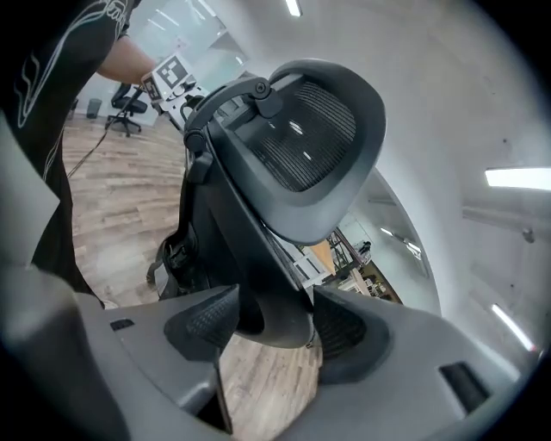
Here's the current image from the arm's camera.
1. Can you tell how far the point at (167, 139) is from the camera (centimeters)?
199.8 cm, roughly.
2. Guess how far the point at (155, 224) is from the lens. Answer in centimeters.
Roughly 97.6 cm from the viewpoint.
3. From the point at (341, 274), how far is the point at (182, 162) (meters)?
It comes to 3.557 m.
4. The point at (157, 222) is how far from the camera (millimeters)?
About 1010 mm.
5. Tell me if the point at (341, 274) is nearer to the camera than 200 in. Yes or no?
yes
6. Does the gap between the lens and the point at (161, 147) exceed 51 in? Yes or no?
yes
